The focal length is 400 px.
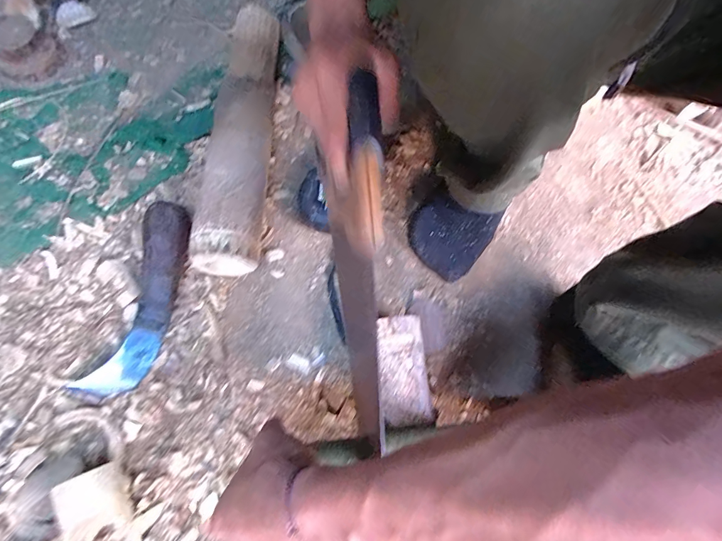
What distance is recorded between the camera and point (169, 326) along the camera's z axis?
17.46 inches

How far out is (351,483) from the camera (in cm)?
20.5

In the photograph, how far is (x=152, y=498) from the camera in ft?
1.264

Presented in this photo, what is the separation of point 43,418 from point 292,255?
30.0cm

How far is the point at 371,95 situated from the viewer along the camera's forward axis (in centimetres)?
30.7

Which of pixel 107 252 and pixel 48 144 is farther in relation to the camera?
pixel 48 144

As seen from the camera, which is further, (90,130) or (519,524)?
(90,130)

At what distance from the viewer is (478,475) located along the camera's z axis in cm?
16.7

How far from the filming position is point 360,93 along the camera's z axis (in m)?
0.303

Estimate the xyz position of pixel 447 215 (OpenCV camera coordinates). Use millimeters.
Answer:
(100, -64, 461)

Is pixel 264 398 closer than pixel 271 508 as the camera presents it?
No

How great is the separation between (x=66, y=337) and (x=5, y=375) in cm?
6.6

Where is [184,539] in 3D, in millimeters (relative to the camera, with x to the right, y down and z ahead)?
(-167, 254, 375)

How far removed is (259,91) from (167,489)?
0.449 meters

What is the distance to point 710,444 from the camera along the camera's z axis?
0.393ft

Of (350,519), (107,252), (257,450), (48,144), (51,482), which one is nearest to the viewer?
(350,519)

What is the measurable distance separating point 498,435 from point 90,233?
507 mm

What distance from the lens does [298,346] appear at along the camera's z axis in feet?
1.441

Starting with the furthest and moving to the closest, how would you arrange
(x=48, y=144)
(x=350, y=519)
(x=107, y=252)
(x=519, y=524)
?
(x=48, y=144), (x=107, y=252), (x=350, y=519), (x=519, y=524)

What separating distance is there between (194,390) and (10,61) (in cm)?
52.3

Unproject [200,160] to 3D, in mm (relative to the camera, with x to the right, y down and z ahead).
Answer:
(-209, -144, 517)

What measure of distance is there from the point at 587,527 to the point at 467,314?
0.327 meters

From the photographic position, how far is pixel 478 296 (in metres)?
0.466
